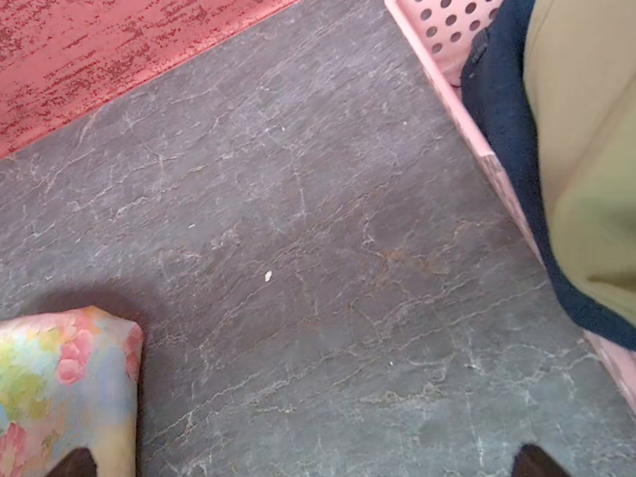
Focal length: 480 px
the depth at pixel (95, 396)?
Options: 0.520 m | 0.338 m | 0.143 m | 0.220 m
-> 0.338 m
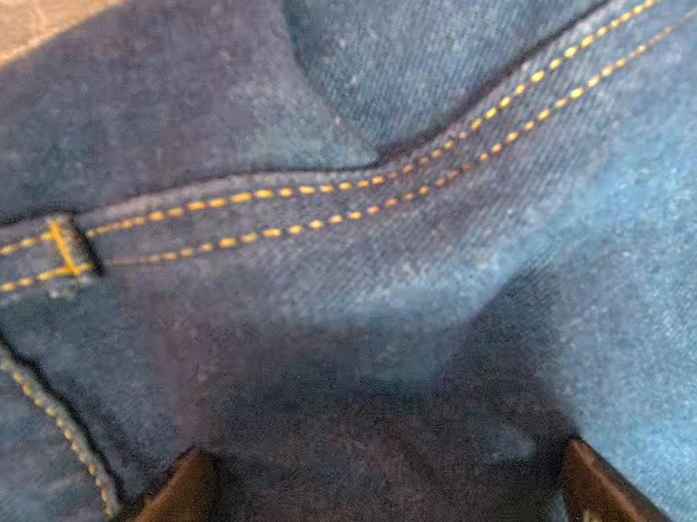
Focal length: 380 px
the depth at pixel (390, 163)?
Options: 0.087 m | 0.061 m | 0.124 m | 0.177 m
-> 0.087 m
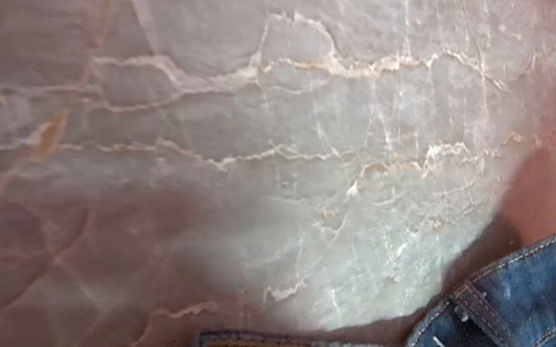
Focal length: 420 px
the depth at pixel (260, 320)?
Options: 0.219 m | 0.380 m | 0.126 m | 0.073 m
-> 0.126 m
